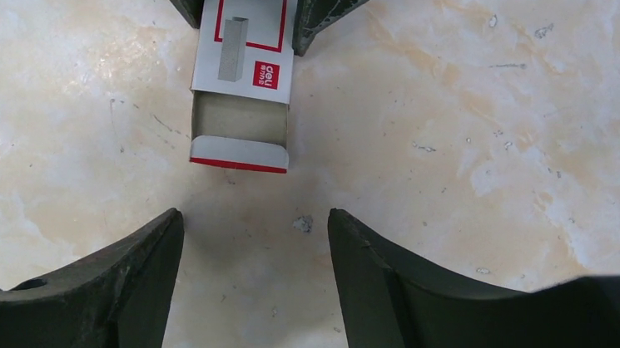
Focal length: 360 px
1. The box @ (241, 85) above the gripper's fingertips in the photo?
yes
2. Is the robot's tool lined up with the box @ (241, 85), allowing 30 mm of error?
no
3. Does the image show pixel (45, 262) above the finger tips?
no
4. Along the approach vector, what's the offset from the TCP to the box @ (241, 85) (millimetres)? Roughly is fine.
35 mm
